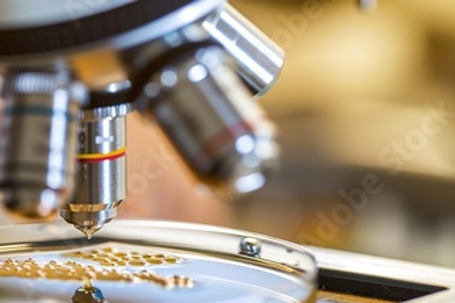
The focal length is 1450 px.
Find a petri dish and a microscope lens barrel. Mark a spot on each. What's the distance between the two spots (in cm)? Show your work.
Petri dish: pixel (91, 294), depth: about 31.2 cm
Microscope lens barrel: pixel (212, 121), depth: about 25.6 cm
Offset in the image plane: about 4.1 cm
Depth offset = 31.2 - 25.6 = 5.6 cm
Straight-line distance = sqrt(offset in the image plane^2 + depth offset^2) = sqrt(4.1^2 + 5.6^2) = 6.9 cm
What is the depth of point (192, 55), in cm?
26.2
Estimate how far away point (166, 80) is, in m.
0.260
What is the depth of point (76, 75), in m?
0.266
